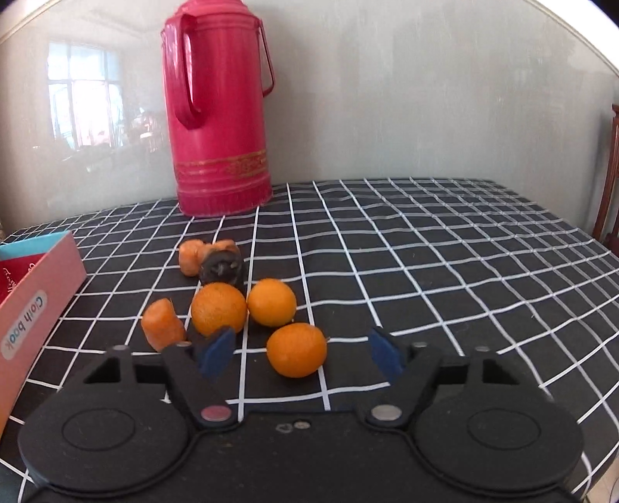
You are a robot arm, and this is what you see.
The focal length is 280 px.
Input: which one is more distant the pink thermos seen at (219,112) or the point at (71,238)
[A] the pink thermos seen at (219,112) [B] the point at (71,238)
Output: [A]
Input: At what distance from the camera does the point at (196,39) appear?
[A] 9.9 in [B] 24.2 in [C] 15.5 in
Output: [A]
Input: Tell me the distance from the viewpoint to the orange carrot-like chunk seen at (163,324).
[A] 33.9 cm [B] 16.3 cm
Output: [B]
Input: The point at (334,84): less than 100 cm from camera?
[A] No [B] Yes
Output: [B]
